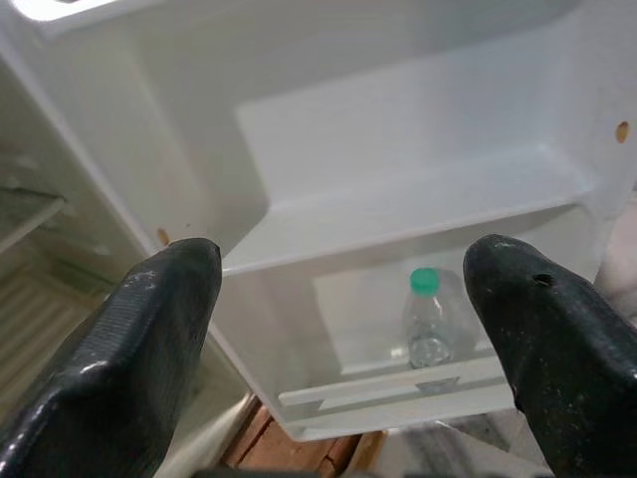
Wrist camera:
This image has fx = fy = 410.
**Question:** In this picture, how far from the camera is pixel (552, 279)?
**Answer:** 7.4cm

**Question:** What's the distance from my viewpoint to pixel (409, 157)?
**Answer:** 37.2cm

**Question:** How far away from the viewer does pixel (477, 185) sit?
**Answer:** 36.2cm

